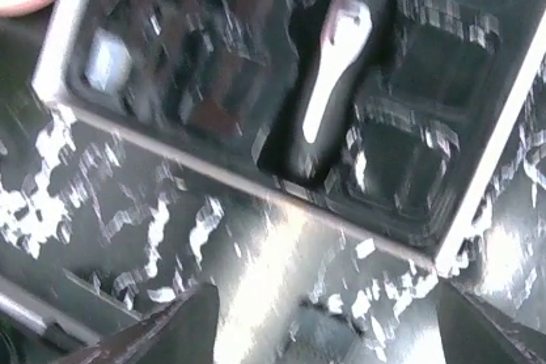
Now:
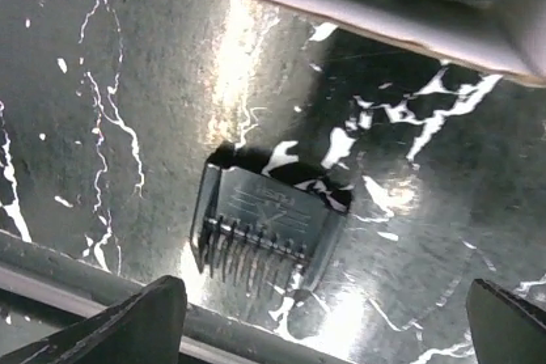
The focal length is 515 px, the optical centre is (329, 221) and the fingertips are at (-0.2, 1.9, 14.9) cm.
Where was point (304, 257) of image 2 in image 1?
[336, 362]
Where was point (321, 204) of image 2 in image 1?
[350, 332]
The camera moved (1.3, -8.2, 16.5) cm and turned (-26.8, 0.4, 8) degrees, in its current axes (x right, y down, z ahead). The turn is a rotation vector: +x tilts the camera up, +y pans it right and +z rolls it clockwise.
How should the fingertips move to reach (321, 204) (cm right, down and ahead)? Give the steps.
Same point in image 1: (350, 332)
Lens distortion: small
Corrected for the turn = (350, 332) rotated by (26.8, -0.4, -8) degrees = (345, 83)
Parallax in y = 83 - 204 = -121 px
Pixels from centre = 83 - 221 = -138 px
Depth = (focal length * move down - pixels from centre * move ahead) / parallax = (515 * (-8.2) - (-138) * 16.5) / (-121) = (-4223 - (-2277)) / (-121) = -1946 / (-121) = 16.1 cm
Right of the camera = (x - centre x) * depth / focal length = (321 - 329) * 16.1 / 515 = -0.3 cm
Down from the camera = (y - centre y) * depth / focal length = (204 - 221) * 16.1 / 515 = -0.5 cm
Offset = (right, down, depth) - fingertips = (-0.3, -0.5, 16.1) - (-0.2, 1.9, 14.9) = (-0.1, -2.4, 1.2) cm
Would closing now pinch that exact spot? no
